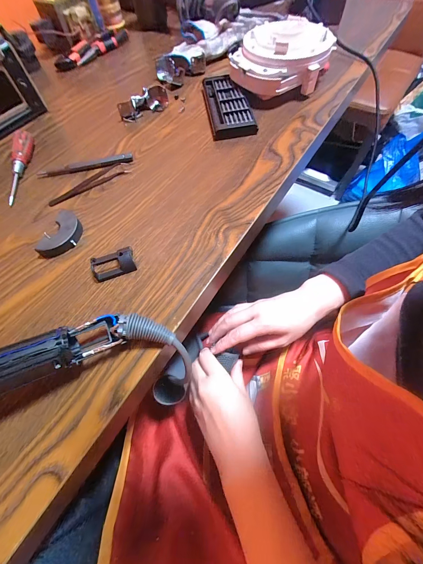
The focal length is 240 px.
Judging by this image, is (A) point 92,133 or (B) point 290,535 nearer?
(B) point 290,535

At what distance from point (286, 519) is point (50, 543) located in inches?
8.06

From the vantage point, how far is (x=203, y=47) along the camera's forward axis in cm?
46.4

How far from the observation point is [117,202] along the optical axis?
1.059 feet

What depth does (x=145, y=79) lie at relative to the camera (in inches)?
18.34

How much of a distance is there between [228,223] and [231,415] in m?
0.21

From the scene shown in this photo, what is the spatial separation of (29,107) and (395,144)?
1185mm

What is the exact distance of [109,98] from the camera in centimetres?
44.3

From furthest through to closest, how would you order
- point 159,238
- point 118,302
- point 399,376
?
point 159,238 > point 118,302 > point 399,376

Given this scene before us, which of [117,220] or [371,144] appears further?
[371,144]

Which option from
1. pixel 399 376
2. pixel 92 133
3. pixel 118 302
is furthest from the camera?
pixel 92 133

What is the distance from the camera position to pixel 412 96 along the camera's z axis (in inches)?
45.14

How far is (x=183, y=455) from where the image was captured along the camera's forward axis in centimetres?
29.4

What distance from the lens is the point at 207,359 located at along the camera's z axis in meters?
0.29

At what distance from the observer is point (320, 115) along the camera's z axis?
1.249 feet

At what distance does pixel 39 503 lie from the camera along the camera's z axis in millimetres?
174

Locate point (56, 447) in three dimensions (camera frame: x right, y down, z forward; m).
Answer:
(-0.121, 0.130, 0.191)

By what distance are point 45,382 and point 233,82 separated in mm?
509

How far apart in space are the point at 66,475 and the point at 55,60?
27.62 inches

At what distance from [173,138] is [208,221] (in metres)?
0.18

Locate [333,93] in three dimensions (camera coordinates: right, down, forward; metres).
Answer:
(0.205, -0.317, 0.408)

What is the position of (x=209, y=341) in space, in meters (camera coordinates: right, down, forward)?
(-0.002, 0.079, 0.323)

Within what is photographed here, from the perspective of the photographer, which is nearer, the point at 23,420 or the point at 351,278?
the point at 23,420
